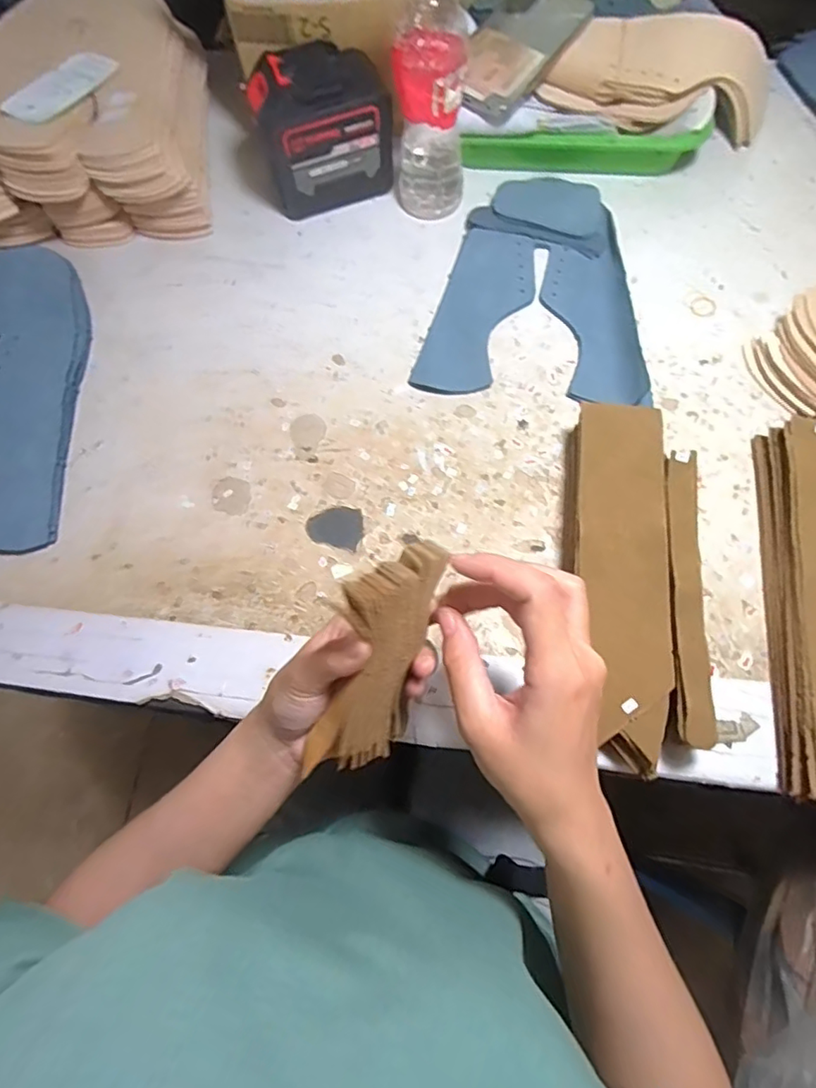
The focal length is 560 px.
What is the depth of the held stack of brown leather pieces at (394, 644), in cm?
28.0
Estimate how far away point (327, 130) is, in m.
0.476
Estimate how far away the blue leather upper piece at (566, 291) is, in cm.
48.6
